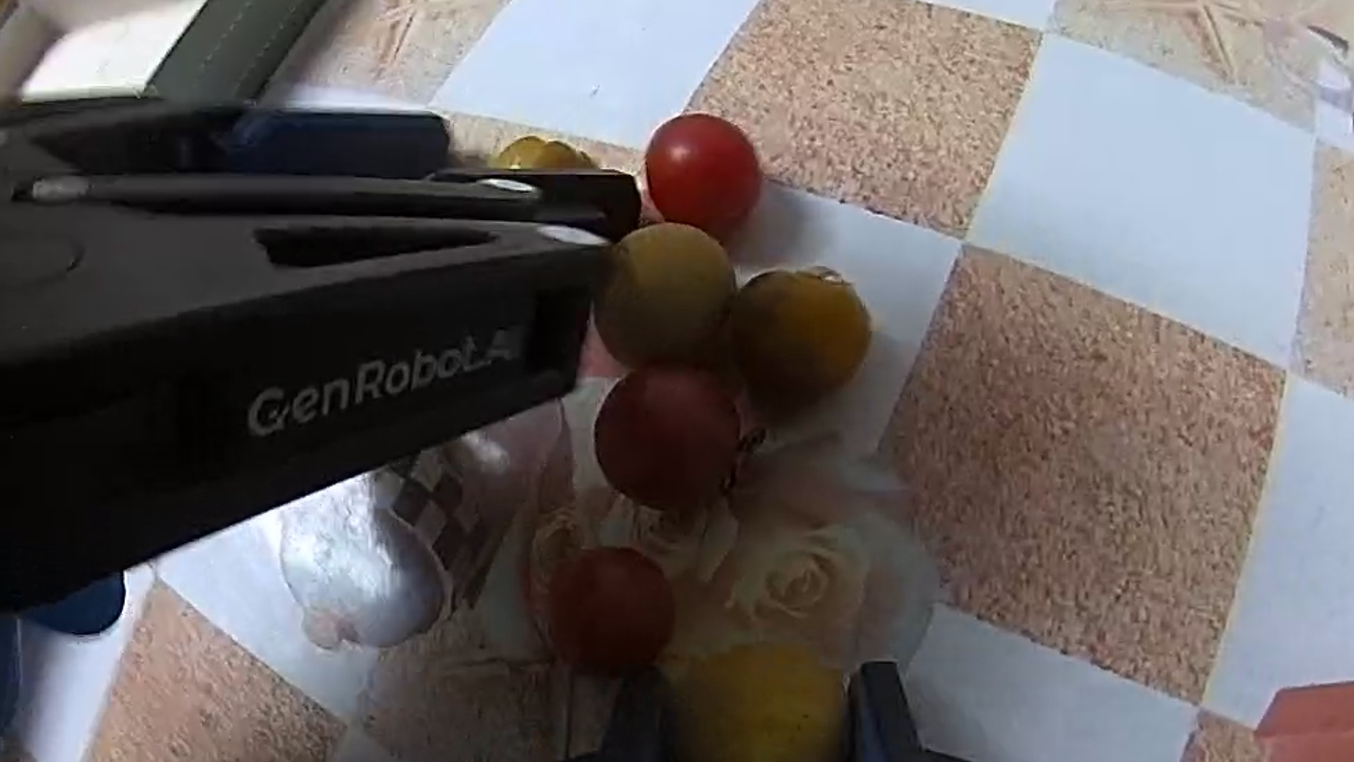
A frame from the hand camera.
how far away is the red cherry tomato seen at (x=702, y=168) from the camera in this shot
a: 6 inches b: 10 inches
Answer: a
From where this photo was taken, how far away is the brown fruit seen at (x=802, y=330)?
a: 8 inches b: 5 inches
Answer: b
